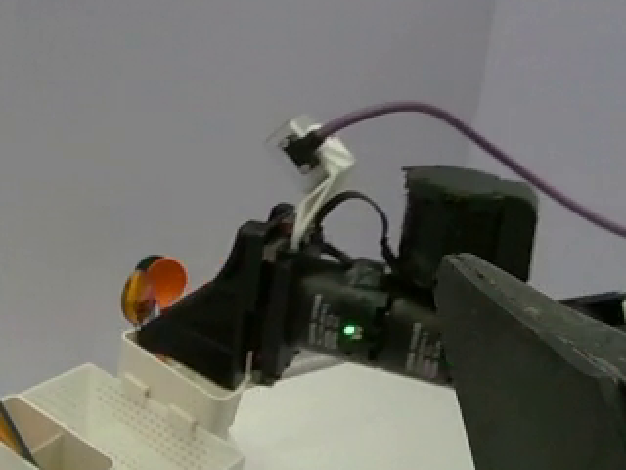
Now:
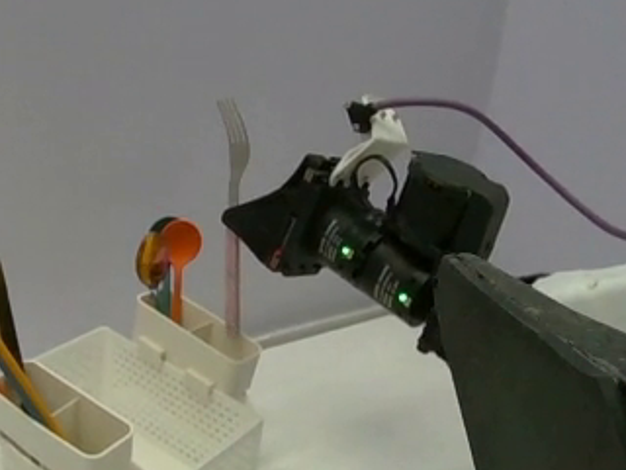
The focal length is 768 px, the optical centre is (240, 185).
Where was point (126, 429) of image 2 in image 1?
[109, 464]
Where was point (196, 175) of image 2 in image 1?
[182, 214]
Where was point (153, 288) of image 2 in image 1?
[138, 326]
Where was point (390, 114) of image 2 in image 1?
moved
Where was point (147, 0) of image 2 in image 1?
[136, 45]
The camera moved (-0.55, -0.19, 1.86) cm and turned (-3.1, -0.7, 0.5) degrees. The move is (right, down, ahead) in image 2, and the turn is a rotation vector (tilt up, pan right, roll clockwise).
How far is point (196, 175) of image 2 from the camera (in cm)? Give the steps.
In image 1: (182, 214)
Lens distortion: small
Corrected for the turn = (182, 214) rotated by (3.1, 0.7, -0.5) degrees = (192, 173)
Shift in x = 192 - 196 = -4 px, too small to triangulate
Depth by eye ≈ 81.2 cm
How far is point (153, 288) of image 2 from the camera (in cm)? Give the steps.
In image 1: (138, 326)
Lens distortion: small
Corrected for the turn = (138, 326) rotated by (3.1, 0.7, -0.5) degrees = (149, 284)
Shift in x = 149 - 153 = -4 px, too small to triangulate
Depth by eye ≈ 72.1 cm
